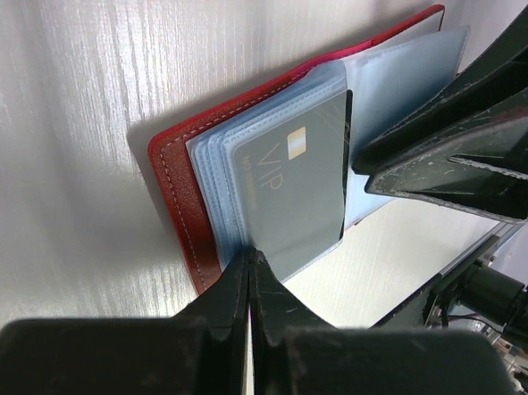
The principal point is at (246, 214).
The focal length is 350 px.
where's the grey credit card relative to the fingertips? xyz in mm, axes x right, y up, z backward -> (16, 35, 13)
